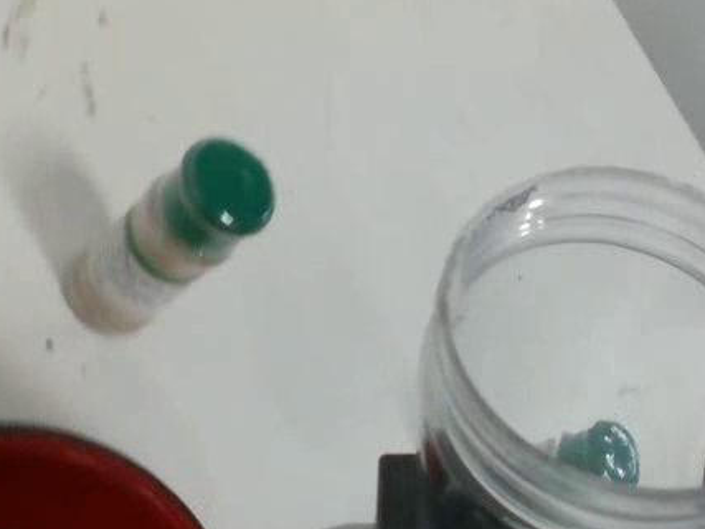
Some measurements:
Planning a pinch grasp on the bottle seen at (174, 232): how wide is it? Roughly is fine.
I'd estimate 35 millimetres.
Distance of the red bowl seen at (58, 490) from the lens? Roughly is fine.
342 millimetres, roughly.
